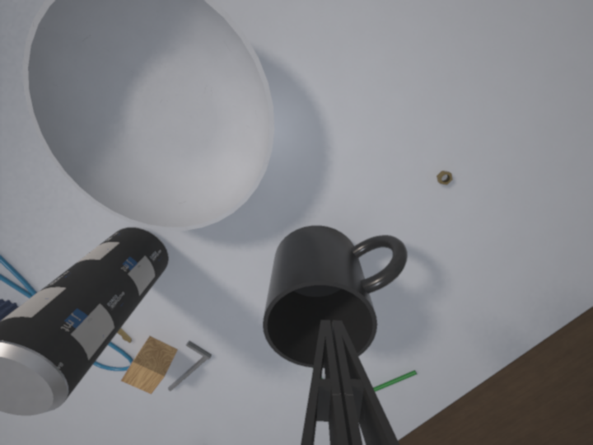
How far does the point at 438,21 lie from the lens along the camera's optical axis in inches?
7.51

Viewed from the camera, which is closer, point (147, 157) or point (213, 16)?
point (213, 16)

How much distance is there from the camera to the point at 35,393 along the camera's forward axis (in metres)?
0.15

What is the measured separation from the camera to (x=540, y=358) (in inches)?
50.54

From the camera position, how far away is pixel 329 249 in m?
0.22

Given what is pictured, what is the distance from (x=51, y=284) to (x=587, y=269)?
41.9cm

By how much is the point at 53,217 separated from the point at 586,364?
190.3 cm

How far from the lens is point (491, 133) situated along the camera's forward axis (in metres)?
0.22

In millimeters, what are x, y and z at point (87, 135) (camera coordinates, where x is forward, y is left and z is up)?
(210, 148, 61)

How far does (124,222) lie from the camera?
258mm

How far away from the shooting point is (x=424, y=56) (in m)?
0.20

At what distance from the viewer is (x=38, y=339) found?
0.488 feet

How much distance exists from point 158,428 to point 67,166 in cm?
35.5

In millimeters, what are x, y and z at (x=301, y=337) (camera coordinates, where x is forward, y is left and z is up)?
(233, -4, -90)

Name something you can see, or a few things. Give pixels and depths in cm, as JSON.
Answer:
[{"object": "cube", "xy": [150, 365], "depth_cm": 29.1}, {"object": "can", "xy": [74, 320], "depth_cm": 16.6}, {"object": "nut", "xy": [446, 180], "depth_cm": 23.2}, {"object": "mug", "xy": [317, 303], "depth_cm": 27.2}, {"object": "hex key", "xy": [194, 367], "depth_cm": 32.4}]

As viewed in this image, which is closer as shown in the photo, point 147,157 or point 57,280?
point 57,280

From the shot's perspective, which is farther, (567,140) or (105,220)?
(105,220)

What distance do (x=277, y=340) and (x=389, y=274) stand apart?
3.63 inches
